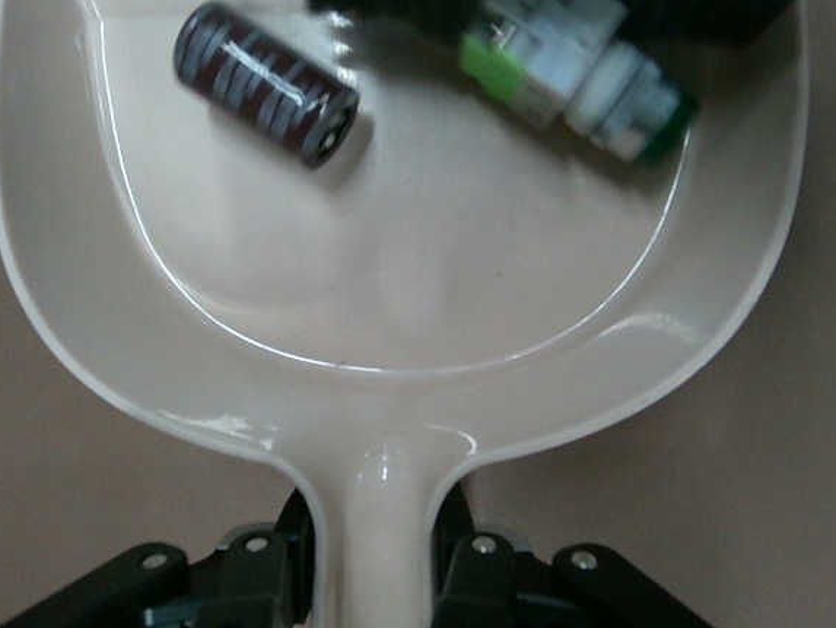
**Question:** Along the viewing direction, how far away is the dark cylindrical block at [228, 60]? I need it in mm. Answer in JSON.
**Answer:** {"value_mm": 175}

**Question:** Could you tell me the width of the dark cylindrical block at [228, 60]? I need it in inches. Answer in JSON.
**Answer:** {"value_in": 1.1}

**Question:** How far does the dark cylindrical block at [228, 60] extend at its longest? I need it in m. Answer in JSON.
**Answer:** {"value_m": 0.060}

